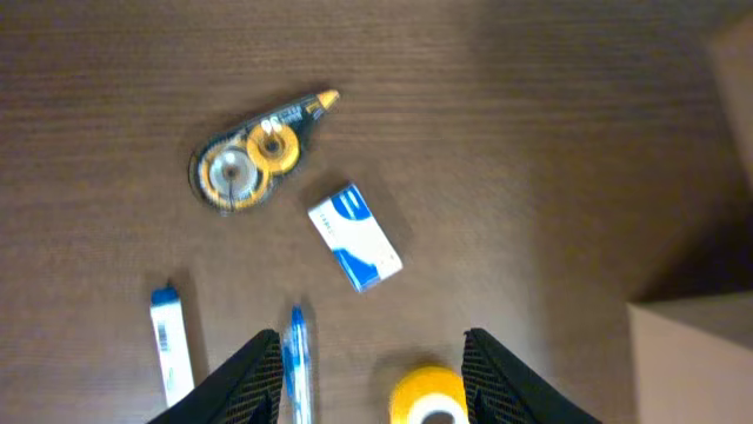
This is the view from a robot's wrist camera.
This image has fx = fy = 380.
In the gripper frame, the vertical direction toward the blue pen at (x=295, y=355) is down.
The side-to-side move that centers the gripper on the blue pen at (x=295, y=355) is 4.7 cm to the left.
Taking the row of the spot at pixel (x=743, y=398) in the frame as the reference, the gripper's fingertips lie above it.
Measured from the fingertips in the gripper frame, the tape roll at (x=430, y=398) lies 3.0 cm to the right, 11.5 cm down and 7.5 cm forward.
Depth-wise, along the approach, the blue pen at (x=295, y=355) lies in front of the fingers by 9.2 cm.
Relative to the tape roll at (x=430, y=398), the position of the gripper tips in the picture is higher.
